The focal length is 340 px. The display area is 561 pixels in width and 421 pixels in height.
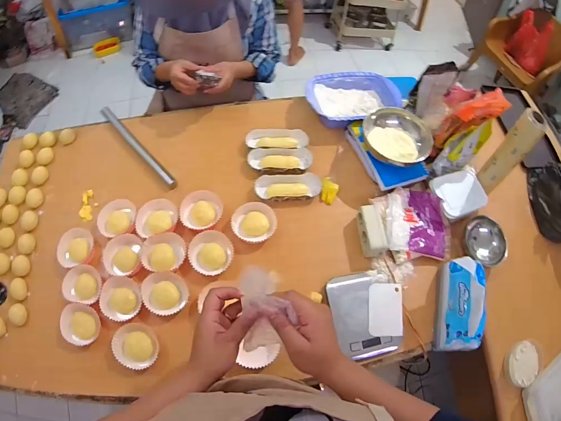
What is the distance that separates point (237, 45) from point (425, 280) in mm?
780

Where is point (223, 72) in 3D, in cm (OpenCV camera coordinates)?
(-14.4, -35.1, 80.7)

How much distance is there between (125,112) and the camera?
1.916 metres

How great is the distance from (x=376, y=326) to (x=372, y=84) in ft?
2.208

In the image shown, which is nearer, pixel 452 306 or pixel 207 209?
pixel 452 306

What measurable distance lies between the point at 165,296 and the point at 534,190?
1.034 meters

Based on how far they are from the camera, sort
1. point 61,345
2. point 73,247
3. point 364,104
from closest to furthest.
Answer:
1. point 61,345
2. point 73,247
3. point 364,104

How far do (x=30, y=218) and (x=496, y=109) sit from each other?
1172 mm

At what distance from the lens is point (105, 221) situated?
696 millimetres

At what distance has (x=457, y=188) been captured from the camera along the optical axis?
74.3 centimetres

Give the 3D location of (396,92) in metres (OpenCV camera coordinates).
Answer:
(0.326, -0.317, 0.860)

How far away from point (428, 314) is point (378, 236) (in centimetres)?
21.4

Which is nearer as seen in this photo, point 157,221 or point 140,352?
point 140,352

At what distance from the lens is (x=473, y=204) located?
725mm

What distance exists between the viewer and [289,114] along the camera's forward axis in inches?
35.15

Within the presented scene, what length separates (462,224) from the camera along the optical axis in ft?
2.484

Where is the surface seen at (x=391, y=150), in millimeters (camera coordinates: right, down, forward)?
(269, -140, 780)

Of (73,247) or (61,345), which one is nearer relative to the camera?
(61,345)

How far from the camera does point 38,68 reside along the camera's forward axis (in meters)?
1.899

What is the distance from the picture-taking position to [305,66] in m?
2.000

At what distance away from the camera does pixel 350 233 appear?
2.435 ft

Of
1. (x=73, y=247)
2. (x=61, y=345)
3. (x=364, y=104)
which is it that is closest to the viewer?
(x=61, y=345)

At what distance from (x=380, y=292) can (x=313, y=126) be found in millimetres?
463
